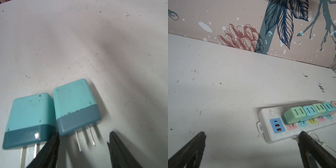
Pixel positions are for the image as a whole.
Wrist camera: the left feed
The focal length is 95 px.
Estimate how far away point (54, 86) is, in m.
0.13
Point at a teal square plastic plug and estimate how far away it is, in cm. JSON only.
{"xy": [75, 104], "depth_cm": 9.2}
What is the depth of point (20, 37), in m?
0.20
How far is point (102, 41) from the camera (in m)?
0.17
